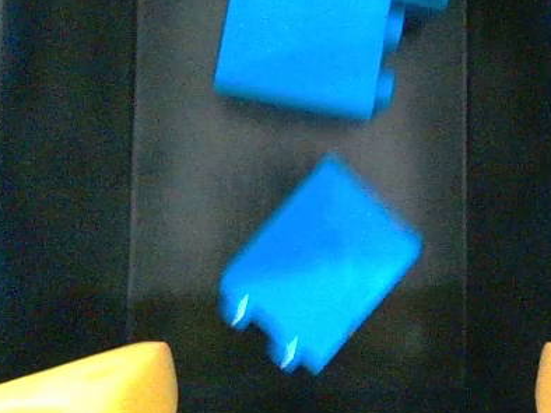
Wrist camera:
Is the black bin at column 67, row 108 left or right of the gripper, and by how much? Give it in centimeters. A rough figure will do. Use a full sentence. Lining my fingers up with the black bin at column 67, row 108 takes a sideways move of 6 cm left.
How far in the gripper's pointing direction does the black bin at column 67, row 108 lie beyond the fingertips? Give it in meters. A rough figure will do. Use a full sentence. Along the gripper's pointing direction, the black bin at column 67, row 108 lies ahead of the fingertips by 0.04 m.
